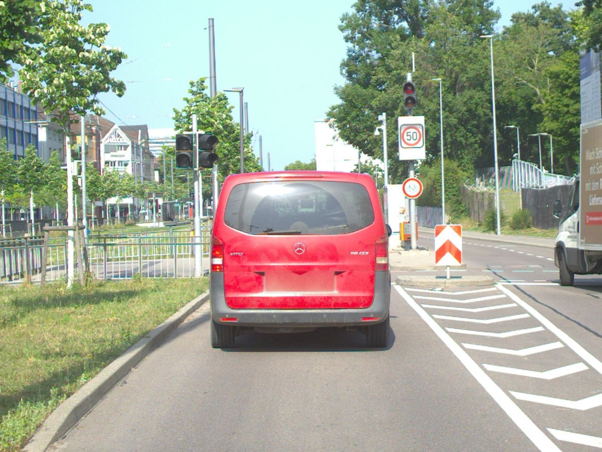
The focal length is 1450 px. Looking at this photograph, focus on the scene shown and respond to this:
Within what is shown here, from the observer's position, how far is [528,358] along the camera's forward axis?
14186 millimetres

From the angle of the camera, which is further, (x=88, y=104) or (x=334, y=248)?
(x=88, y=104)

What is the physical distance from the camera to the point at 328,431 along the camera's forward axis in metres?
9.74

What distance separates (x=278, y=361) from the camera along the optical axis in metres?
14.0

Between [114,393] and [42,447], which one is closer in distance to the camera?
[42,447]

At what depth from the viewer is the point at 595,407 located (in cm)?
1072

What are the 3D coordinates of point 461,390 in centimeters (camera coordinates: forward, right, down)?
(1195, 133, 135)

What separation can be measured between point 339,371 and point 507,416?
3102 millimetres

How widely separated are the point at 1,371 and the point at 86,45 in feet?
46.4

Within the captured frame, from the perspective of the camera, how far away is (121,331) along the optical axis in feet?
54.1

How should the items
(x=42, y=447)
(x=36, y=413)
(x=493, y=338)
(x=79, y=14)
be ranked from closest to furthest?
1. (x=42, y=447)
2. (x=36, y=413)
3. (x=493, y=338)
4. (x=79, y=14)

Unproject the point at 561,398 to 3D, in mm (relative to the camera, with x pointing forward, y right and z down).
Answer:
(11337, 2038, 1344)

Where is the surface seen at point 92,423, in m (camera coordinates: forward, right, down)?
(10.12, -1.46, 1.37)

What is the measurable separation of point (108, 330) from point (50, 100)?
10204mm

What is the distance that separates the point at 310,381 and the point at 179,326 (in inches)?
185

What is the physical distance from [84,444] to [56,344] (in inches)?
232

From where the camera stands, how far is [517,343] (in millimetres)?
15627

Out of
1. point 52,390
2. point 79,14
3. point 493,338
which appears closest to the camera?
point 52,390

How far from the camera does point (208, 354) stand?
14.8 m

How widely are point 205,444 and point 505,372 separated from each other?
4.51m

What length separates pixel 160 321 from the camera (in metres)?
17.4

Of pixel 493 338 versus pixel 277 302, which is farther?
pixel 493 338

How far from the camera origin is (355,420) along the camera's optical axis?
1026cm
